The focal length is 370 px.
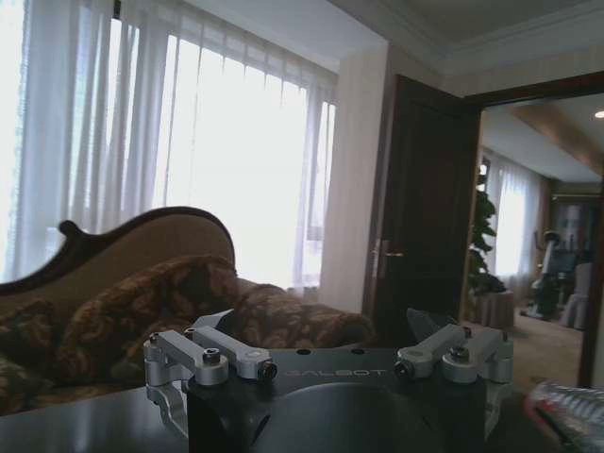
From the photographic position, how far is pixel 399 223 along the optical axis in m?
2.241

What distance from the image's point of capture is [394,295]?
2.277 metres

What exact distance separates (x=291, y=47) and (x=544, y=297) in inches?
153.85

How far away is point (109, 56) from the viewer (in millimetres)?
2050

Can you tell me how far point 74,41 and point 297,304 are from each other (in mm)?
1787

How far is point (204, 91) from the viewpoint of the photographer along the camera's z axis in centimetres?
242.8

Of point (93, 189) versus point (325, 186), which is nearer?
point (93, 189)

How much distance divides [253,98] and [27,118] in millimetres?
1373

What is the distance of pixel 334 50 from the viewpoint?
2.451 meters

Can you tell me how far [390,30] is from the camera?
7.214 ft

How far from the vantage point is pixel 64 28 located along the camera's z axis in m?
1.888

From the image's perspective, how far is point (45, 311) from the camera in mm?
1293

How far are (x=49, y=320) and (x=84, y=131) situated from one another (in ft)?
3.732

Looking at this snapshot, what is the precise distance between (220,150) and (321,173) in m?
0.949

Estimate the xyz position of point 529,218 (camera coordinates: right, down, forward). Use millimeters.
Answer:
(2886, -141, 4669)

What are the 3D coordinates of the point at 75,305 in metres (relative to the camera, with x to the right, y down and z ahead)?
(-0.846, 0.282, 1.371)

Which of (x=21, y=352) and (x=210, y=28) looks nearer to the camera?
(x=21, y=352)

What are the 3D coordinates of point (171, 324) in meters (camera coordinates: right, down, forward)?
(-0.502, 0.362, 1.417)

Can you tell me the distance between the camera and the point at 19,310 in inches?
49.47

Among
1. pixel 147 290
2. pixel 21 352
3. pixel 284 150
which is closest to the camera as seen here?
pixel 21 352

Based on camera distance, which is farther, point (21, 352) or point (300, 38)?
point (300, 38)

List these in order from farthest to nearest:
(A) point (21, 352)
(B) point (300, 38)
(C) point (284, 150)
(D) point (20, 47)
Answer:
1. (C) point (284, 150)
2. (B) point (300, 38)
3. (D) point (20, 47)
4. (A) point (21, 352)

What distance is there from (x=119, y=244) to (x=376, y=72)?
1.754m
